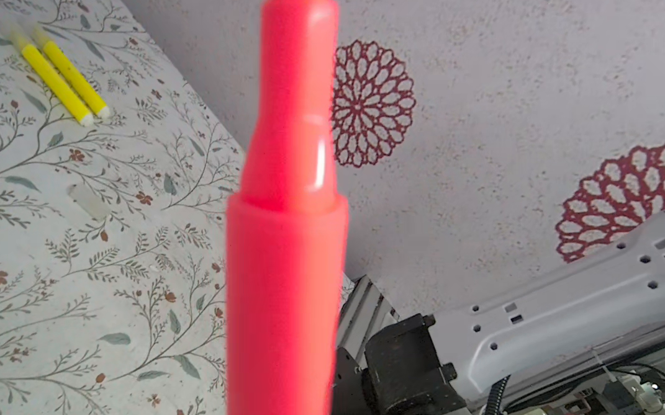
Tell me how far it is between point (7, 277) and point (93, 31).
A) 24 in
B) 16 in
B
Check which of point (133, 218) and point (64, 373) is farther from the camera.
A) point (133, 218)
B) point (64, 373)
A
Point (449, 381) — depth?
A) 14 in
B) 10 in
A
How far is point (351, 68) from point (449, 381)?
A) 18 in
B) 30 in
C) 11 in
D) 50 in
A
Give an estimate of the distance between point (464, 62) and point (133, 218).
A) 36 in
B) 19 in
B
depth check: point (7, 277) beyond point (93, 31)?
A) Yes
B) No
B
